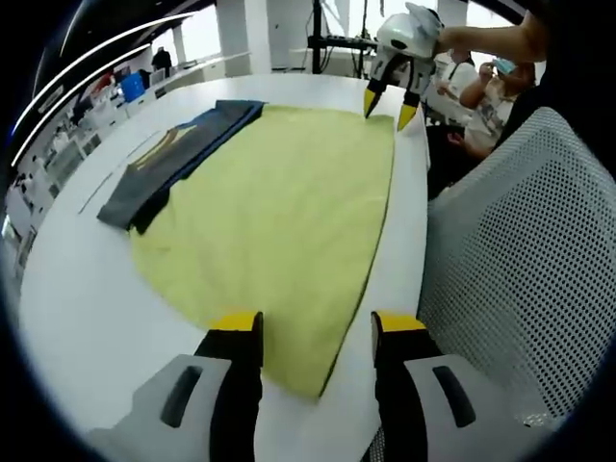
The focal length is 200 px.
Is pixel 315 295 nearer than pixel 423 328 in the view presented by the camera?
No

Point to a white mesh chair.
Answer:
[520, 250]

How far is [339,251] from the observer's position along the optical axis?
6.13 inches

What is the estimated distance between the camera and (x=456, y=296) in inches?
4.78

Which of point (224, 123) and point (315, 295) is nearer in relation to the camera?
point (315, 295)

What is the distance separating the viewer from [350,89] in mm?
418

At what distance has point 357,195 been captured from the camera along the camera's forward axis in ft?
0.630

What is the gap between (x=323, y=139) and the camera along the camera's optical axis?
0.256 metres

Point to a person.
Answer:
(476,90)

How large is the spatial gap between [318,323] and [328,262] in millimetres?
47

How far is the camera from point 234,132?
0.275 metres

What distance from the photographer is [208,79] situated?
6.645 feet

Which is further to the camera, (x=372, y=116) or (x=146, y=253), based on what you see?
(x=372, y=116)

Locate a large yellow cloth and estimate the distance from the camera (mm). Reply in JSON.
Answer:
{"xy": [279, 203], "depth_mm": 185}

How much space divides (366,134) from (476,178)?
0.170 metres

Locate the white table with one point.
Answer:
[66,289]

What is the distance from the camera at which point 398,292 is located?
13.7cm

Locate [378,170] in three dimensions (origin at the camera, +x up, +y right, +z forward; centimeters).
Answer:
(6.2, 6.9, 21.7)

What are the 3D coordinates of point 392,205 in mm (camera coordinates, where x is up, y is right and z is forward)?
(20, 72, 187)

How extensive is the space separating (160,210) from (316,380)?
22.1 centimetres

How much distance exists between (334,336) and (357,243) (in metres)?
0.074
